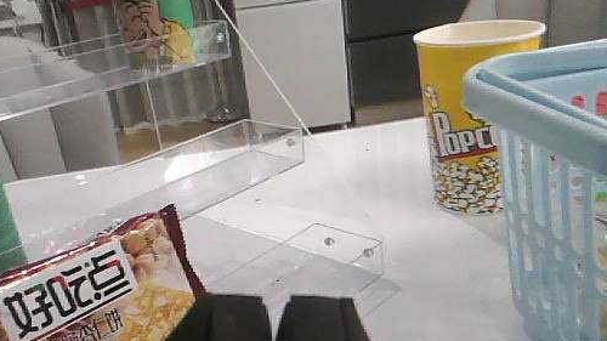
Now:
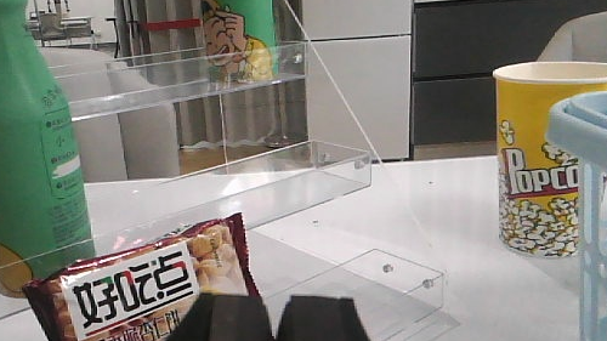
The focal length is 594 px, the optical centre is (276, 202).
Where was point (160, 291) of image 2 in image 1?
[97, 292]
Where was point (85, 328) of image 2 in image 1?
[21, 338]
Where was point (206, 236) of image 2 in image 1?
[140, 231]
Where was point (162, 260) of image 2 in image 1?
[95, 261]
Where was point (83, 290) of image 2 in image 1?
[14, 301]
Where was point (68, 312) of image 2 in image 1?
[1, 324]
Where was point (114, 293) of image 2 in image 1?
[48, 299]
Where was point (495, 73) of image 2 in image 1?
[416, 38]
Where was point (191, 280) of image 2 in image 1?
[128, 278]
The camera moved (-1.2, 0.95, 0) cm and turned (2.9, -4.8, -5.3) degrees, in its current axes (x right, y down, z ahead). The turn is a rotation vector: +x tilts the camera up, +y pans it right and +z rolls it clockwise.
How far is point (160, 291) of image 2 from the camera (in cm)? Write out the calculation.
In image 1: (97, 292)
Lens distortion: small
With the camera's turn undone = (97, 292) rotated by (-2.9, 4.8, 5.3) degrees = (140, 306)
Disparity in x = 140 − 160 = -20 px
Pixels from centre = 140 − 276 = -136 px
Depth = (focal length × move right − pixels from centre × move ahead) ÷ disparity = (594 × (-1.2) − (-136) × 0) ÷ (-20) = (-712.8 − 0) ÷ (-20) = -712.8 ÷ (-20) = 35.6 cm
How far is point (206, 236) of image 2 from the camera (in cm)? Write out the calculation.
In image 1: (140, 231)
Lens distortion: small
With the camera's turn undone = (140, 231) rotated by (-2.9, 4.8, 5.3) degrees = (188, 250)
Disparity in x = 188 − 206 = -18 px
Pixels from centre = 188 − 276 = -88 px
Depth = (focal length × move right − pixels from centre × move ahead) ÷ disparity = (594 × (-1.2) − (-88) × 0) ÷ (-18) = (-712.8 − 0) ÷ (-18) = -712.8 ÷ (-18) = 39.6 cm
